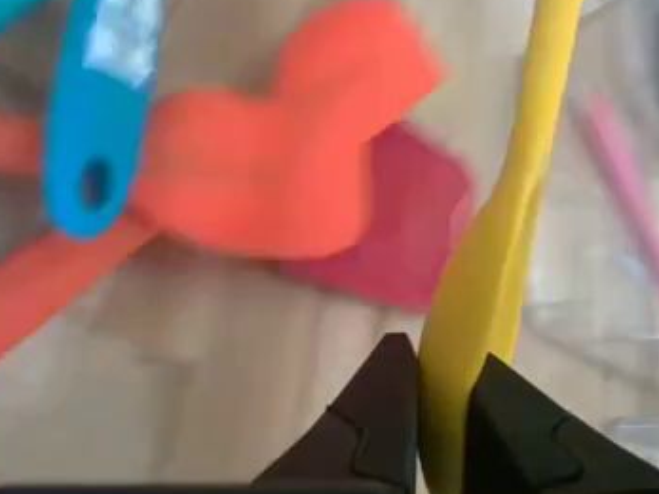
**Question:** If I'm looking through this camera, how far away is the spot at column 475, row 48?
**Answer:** 26.5 cm

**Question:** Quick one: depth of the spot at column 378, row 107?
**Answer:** 18.3 cm

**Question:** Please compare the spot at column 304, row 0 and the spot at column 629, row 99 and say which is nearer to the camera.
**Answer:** the spot at column 304, row 0

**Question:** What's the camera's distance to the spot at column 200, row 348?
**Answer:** 15.4 cm

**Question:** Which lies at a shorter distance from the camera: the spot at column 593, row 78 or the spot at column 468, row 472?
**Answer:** the spot at column 468, row 472

